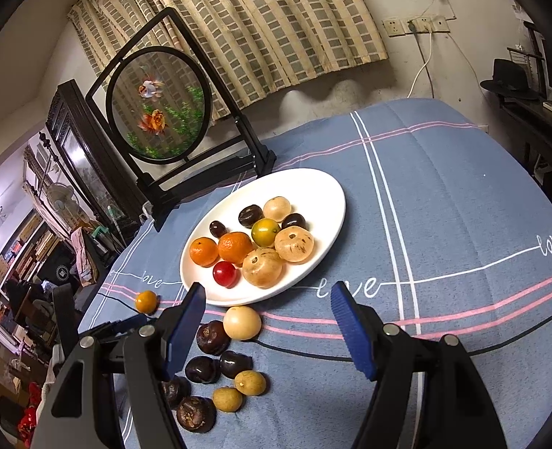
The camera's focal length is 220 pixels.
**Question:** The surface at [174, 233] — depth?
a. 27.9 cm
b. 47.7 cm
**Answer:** b. 47.7 cm

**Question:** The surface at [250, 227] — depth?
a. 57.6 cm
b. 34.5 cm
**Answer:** b. 34.5 cm

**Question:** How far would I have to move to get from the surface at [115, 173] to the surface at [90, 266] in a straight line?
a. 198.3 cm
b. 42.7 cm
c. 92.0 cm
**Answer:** c. 92.0 cm

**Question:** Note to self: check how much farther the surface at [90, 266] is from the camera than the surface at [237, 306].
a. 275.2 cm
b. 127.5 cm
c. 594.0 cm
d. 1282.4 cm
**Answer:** b. 127.5 cm

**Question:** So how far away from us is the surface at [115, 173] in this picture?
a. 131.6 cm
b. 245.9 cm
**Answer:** a. 131.6 cm

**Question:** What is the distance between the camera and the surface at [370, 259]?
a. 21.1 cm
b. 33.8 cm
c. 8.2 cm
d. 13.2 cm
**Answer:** a. 21.1 cm

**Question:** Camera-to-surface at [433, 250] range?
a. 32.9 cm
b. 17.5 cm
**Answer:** b. 17.5 cm

